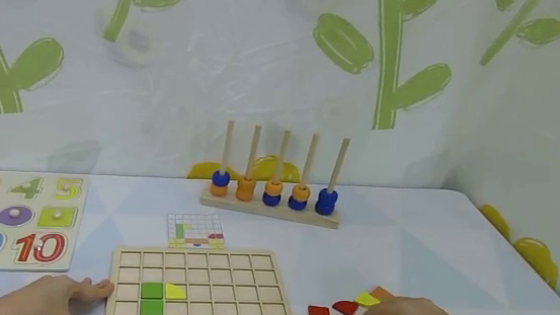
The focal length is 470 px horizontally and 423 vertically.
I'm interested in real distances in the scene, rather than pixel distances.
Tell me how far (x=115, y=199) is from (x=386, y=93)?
18.70 inches

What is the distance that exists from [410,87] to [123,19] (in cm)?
46.9

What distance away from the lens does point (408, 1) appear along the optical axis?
2.427 feet

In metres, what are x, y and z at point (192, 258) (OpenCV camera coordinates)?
(-0.118, 0.152, 0.628)

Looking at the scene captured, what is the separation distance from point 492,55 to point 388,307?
1.729ft

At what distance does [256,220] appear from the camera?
0.73m

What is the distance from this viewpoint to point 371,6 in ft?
2.41

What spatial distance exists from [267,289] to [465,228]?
14.38 inches

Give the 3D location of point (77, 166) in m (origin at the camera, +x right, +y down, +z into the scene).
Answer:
(-0.339, 0.017, 0.756)

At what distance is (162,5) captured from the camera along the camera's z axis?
65.2cm

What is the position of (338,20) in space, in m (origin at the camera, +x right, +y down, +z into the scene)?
(0.084, -0.226, 0.737)

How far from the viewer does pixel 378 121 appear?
0.84 metres

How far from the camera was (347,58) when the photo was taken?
0.77 meters

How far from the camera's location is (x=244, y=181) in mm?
745

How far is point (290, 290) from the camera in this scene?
0.61 meters

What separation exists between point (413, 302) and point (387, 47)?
17.41 inches

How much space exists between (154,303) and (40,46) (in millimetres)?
431

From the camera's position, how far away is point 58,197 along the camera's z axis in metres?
0.68
